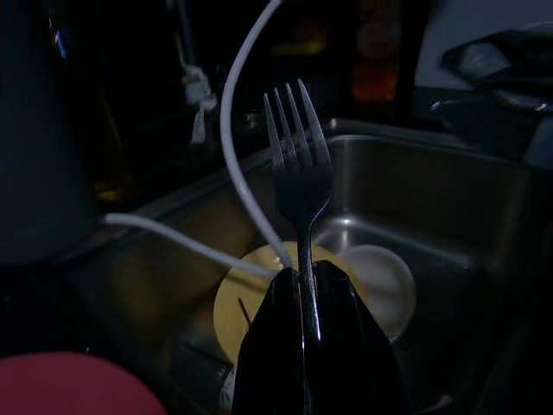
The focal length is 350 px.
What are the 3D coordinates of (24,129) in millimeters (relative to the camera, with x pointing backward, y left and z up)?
(-270, 198, 60)

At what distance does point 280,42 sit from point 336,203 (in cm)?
28.7

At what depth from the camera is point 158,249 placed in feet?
1.294

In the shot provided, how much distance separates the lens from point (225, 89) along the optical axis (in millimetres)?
354

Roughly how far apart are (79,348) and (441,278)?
0.486 meters

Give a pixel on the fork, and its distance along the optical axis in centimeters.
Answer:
(297, 182), 12.4 centimeters

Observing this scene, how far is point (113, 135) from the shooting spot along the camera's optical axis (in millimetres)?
377

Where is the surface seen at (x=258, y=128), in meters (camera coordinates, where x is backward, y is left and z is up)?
(-0.546, 0.033, 0.121)

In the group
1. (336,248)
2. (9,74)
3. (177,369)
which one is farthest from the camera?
(336,248)

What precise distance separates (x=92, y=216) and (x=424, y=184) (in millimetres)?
466

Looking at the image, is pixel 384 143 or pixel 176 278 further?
pixel 384 143

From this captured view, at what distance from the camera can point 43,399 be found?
0.183 metres

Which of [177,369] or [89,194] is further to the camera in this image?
[177,369]

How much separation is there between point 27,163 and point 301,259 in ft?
0.901

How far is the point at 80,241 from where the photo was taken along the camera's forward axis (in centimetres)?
33.1

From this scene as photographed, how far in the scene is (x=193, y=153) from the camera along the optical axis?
1.570 feet

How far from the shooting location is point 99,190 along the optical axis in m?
0.393

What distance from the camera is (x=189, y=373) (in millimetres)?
415
